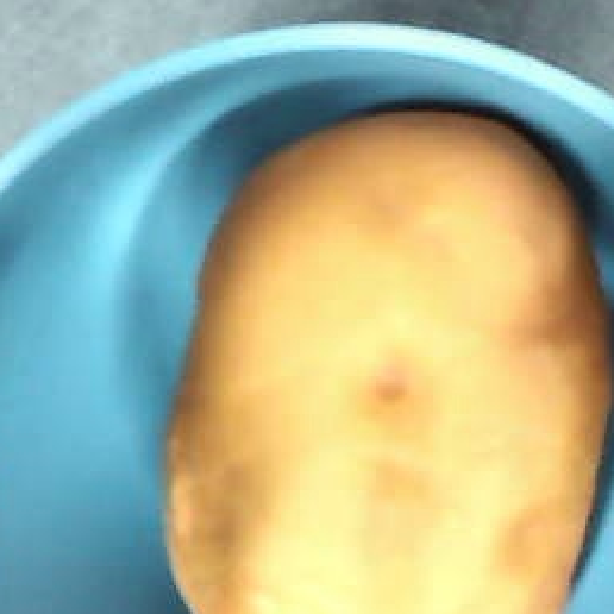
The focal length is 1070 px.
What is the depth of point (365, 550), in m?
0.130
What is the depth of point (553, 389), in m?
0.131
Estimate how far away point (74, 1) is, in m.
0.181
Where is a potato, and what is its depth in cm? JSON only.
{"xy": [386, 424], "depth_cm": 12.7}
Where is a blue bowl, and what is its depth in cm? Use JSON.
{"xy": [46, 305], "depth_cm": 15.4}
